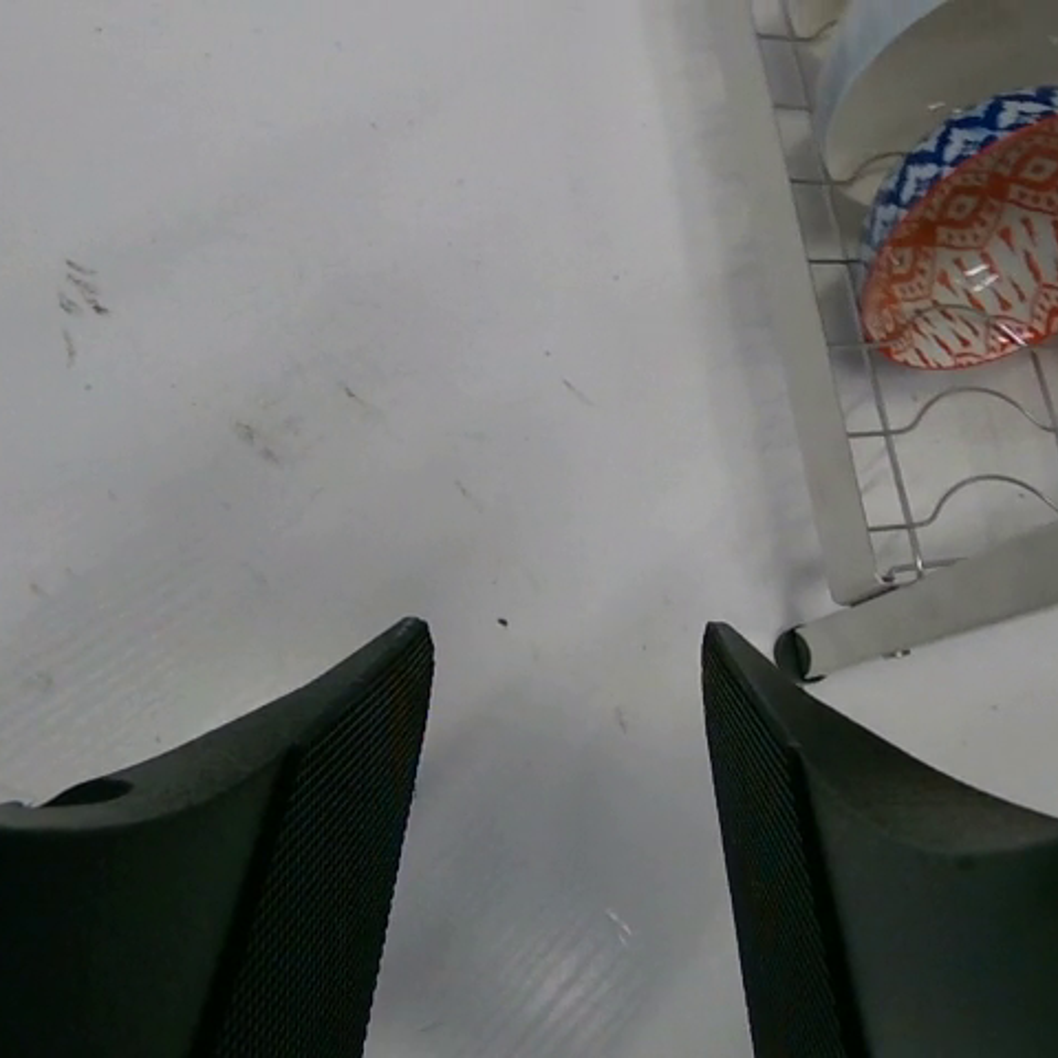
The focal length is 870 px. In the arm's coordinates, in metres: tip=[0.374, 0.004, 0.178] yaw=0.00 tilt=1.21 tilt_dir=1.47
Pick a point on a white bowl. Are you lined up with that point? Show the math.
White bowl: pixel (907, 65)
Spot straight below the gripper: (468, 730)
Offset right in the image: about 0.138 m
Offset up in the image: about 0.235 m
Image right, in the arm's axes = (cos(yaw), sin(yaw)) = (cos(0.00), sin(0.00)) = (1.000, 0.000)
Image up, in the arm's axes = (-sin(yaw), cos(yaw)) = (0.000, 1.000)
Move = offset right * image right + offset up * image up = 0.138 * (1.000, 0.000) + 0.235 * (0.000, 1.000) = (0.138, 0.235) m
Goal = tip + move = (0.374, 0.004) + (0.138, 0.235) = (0.512, 0.239) m
Distance to move = sqrt(0.138^2 + 0.235^2) = 0.273 m
Lined up (within 0.02 m)? 0.273 >= 0.02, so no
